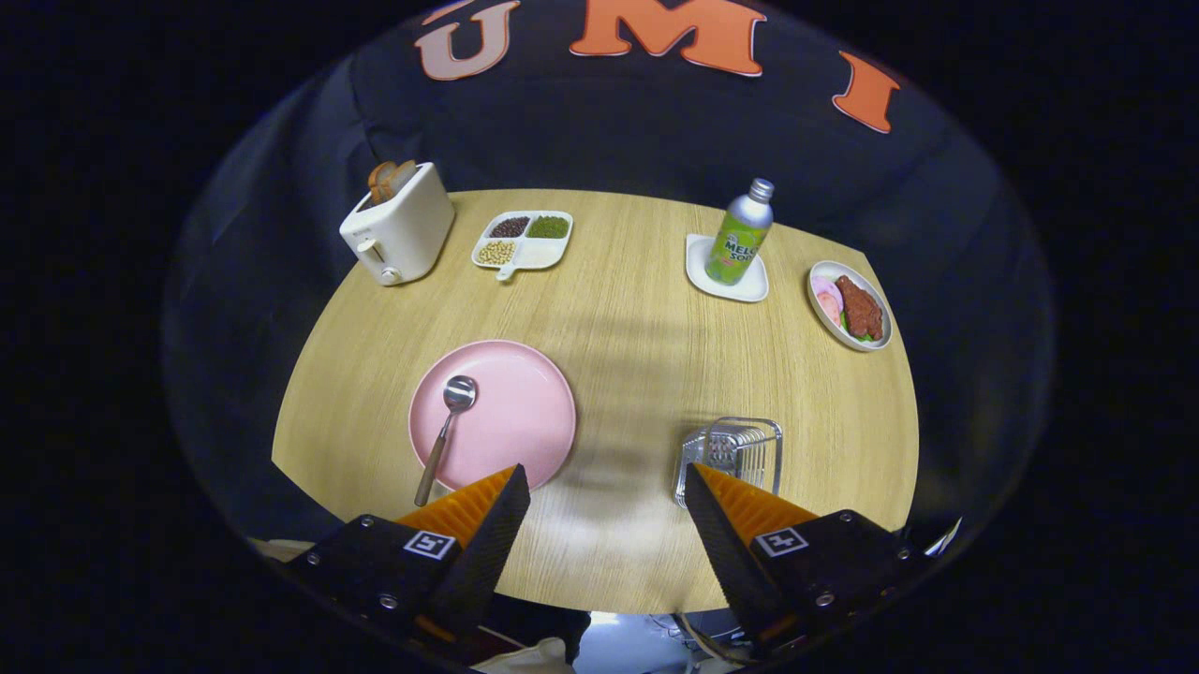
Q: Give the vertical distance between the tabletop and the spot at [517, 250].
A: 0.021 m
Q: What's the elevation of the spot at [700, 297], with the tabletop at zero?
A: 0.000 m
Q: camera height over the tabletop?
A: 0.342 m
